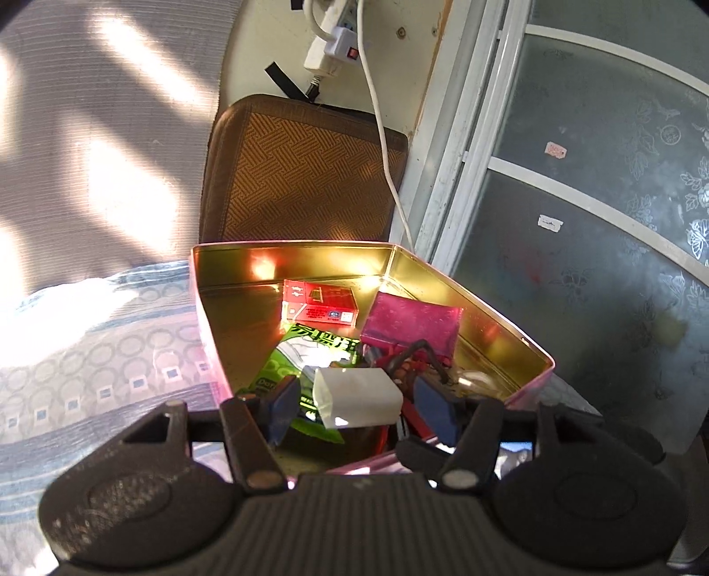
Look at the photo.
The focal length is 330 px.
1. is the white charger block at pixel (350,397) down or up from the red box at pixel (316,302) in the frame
down
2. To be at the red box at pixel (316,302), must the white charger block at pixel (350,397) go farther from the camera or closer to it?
farther
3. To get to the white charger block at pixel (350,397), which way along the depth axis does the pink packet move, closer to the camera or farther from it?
closer
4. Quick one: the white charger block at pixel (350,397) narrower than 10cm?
yes
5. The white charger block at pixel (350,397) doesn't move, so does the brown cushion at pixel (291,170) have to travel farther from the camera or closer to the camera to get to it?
closer
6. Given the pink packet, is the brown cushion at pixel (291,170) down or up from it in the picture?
up
